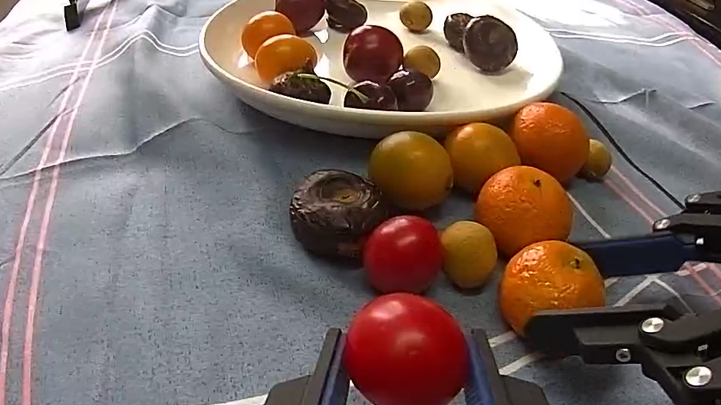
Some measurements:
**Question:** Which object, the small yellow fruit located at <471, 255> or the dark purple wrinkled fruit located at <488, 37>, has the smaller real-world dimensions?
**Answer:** small yellow fruit

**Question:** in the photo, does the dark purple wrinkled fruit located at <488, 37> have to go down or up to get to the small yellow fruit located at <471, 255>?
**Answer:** down

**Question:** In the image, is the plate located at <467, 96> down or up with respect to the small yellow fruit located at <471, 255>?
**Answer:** up

